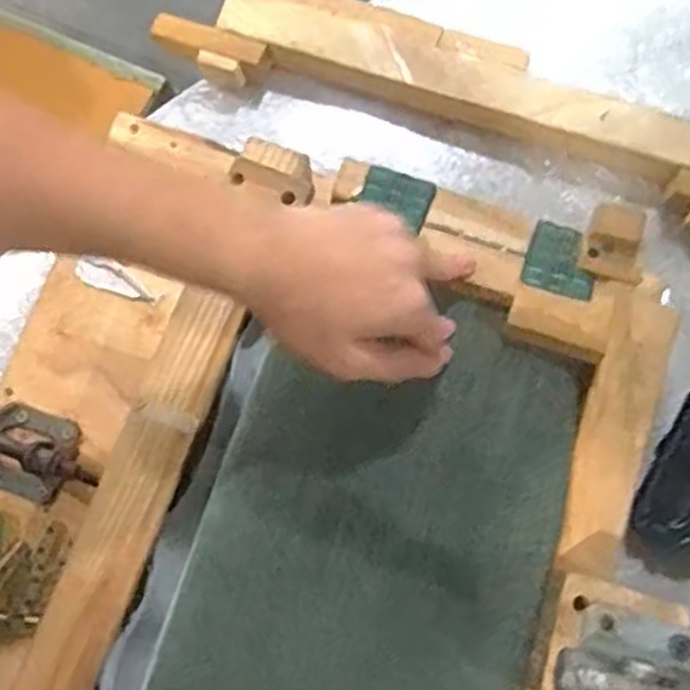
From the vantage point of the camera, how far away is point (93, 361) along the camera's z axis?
1.962ft

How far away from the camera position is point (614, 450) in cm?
52.9

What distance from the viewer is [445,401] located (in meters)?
0.525

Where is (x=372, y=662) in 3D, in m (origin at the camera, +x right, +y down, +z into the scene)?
(0.016, 0.185, 0.496)

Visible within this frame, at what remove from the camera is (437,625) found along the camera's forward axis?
500 millimetres

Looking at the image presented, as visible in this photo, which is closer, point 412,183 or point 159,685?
point 159,685

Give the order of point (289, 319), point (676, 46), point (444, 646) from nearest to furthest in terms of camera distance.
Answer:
point (289, 319) → point (444, 646) → point (676, 46)

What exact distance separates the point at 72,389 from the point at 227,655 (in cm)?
21.5

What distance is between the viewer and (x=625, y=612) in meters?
0.454

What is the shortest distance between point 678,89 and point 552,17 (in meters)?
0.115

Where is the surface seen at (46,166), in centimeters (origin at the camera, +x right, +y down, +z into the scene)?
(-13.4, -8.0, 37.0)

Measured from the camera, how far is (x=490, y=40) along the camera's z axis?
2.067 ft

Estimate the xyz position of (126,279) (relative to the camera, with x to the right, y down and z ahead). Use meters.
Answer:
(-0.158, -0.048, 0.600)

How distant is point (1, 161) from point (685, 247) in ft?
1.561

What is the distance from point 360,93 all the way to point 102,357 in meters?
0.278

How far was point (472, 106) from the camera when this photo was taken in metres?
0.606

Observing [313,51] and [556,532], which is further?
[313,51]

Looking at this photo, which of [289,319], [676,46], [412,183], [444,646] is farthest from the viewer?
[676,46]

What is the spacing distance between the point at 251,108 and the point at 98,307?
19.8 cm

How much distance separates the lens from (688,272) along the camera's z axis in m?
0.609

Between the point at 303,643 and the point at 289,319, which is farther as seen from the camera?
the point at 303,643

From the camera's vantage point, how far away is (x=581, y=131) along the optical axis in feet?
1.969

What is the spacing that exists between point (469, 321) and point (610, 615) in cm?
19.1
